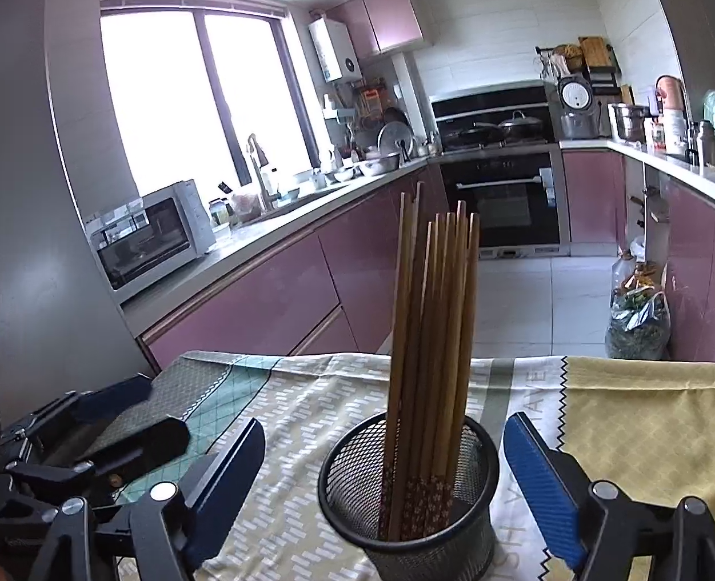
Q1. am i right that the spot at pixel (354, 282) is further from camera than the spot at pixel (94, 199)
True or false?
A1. True

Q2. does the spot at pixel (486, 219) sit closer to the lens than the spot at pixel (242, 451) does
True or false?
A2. False

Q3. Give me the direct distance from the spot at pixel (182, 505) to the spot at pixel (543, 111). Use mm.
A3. 2749

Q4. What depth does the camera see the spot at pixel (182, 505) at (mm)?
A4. 64

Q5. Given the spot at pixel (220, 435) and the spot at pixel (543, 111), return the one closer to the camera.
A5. spot at pixel (220, 435)

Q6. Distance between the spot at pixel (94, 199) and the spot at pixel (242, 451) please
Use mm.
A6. 1347

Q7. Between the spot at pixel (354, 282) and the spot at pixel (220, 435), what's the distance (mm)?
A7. 1125

